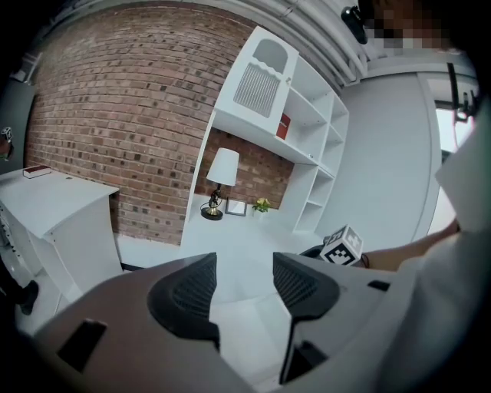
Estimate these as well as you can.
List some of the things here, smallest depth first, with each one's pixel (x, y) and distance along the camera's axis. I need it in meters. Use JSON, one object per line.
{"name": "black and white marker cube", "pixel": [344, 247], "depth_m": 0.182}
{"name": "white shelf cabinet", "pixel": [271, 98], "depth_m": 0.447}
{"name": "white desk", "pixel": [245, 246], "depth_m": 0.476}
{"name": "white table lamp", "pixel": [223, 169], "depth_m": 0.557}
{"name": "red book", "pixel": [281, 133], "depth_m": 0.716}
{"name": "picture frame", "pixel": [237, 207], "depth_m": 0.802}
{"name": "potted yellow flower plant", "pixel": [261, 206], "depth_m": 0.816}

